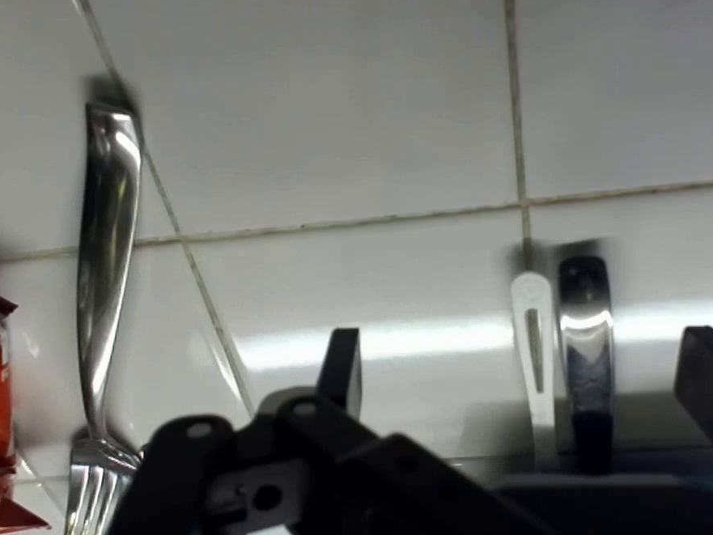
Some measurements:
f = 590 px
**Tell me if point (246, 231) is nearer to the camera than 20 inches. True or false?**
True

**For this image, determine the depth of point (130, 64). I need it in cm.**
Looking through the camera, point (130, 64) is about 17.5 centimetres away.

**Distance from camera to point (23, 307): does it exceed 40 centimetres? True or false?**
False

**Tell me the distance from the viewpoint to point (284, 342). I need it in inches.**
Point (284, 342) appears at a camera distance of 8.6 inches.

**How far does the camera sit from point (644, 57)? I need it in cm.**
The distance between the lens and point (644, 57) is 14.9 centimetres.

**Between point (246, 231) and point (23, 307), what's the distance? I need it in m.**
Point (246, 231) and point (23, 307) sit about 0.097 metres from each other.

